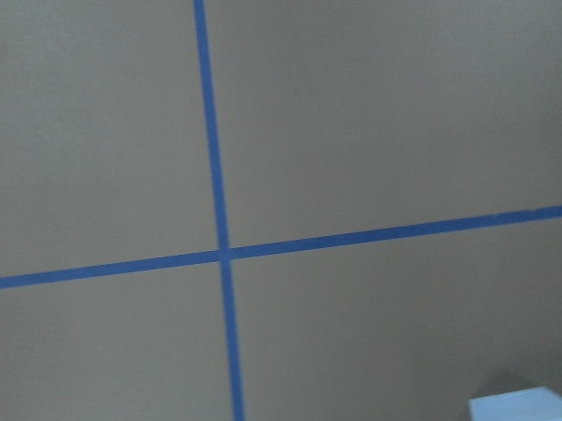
### what is distance of the spot at pixel (391, 11) to the camera
Roughly is fine.
The camera sees the spot at pixel (391, 11) at a depth of 384mm.

### I'm wondering how far the spot at pixel (304, 255) is from the spot at pixel (408, 57). Roughly is fine.
A string stretched from the spot at pixel (408, 57) to the spot at pixel (304, 255) would measure 196mm.

### From this vantage point, how far off is the spot at pixel (304, 255)? Roughly is fine.
The spot at pixel (304, 255) has a depth from the camera of 367mm.

### How far away does the spot at pixel (20, 282) sit from the point where this was shot? Roughly is fine.
The estimated depth of the spot at pixel (20, 282) from the camera is 373mm.

### How far back from the lens is the spot at pixel (371, 74)? Roughly is fine.
The camera sees the spot at pixel (371, 74) at a depth of 379mm.

### Give me the direct distance from the spot at pixel (391, 11) to the spot at pixel (371, 74). Roughly is fine.
Straight-line distance, the spot at pixel (391, 11) to the spot at pixel (371, 74): 61mm.

### How far does the spot at pixel (408, 57) lie from the point of view of this shot? Roughly is fine.
Looking through the camera, the spot at pixel (408, 57) is about 380mm away.

